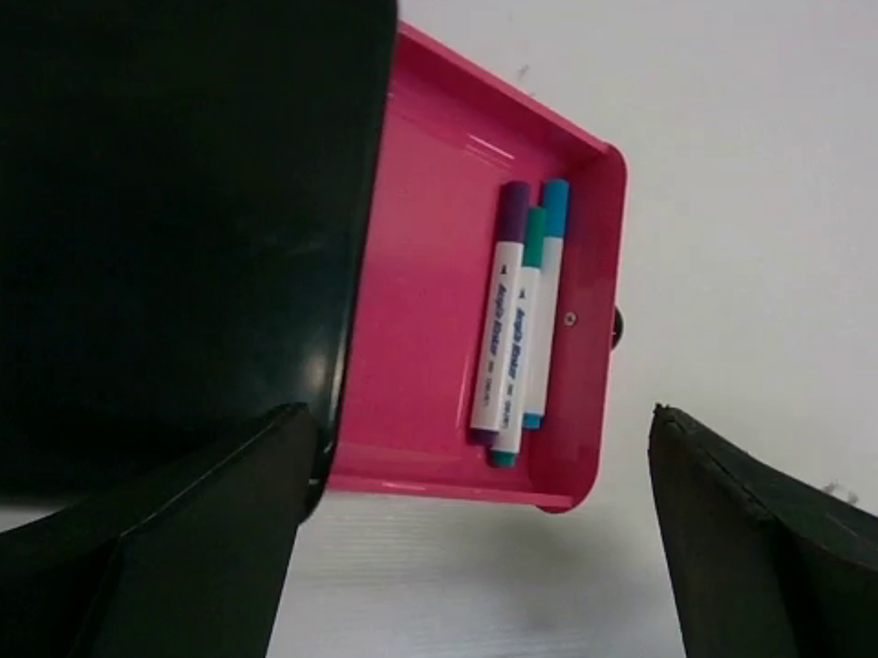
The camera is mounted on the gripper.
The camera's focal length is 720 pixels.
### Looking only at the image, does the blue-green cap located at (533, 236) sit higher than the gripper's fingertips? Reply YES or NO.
YES.

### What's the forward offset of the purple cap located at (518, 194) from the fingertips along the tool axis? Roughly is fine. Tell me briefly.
181 mm along the approach axis.

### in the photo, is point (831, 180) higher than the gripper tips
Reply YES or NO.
YES.

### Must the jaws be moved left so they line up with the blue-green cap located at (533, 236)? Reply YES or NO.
NO

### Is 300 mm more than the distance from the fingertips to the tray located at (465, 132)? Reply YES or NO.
YES

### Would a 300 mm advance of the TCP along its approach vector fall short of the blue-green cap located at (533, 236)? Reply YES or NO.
NO

